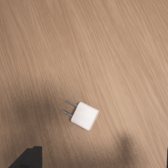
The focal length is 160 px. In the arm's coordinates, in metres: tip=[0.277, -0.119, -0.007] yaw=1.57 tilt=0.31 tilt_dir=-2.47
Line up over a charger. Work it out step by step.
Charger: pixel (83, 115)
Where the gripper would land: (112, 136)
Error right in the picture ≈ -0.030 m
Error up in the picture ≈ 0.023 m
Picture right, in the arm's axes = (cos(yaw), sin(yaw)) = (cos(1.57), sin(1.57)) = (0.001, 1.000)
Picture up, in the arm's axes = (-sin(yaw), cos(yaw)) = (-1.000, 0.001)
Move = error right · picture right + error up · picture up = -0.030 · (0.001, 1.000) + 0.023 · (-1.000, 0.001) = (-0.023, -0.030) m
Target = tip + move = (0.277, -0.119) + (-0.023, -0.030) = (0.254, -0.149) m
Length of the move = √((-0.023)² + (-0.030)²) = 0.038 m
Already lined up (within 0.02 m)? 0.038 ≥ 0.02, so no
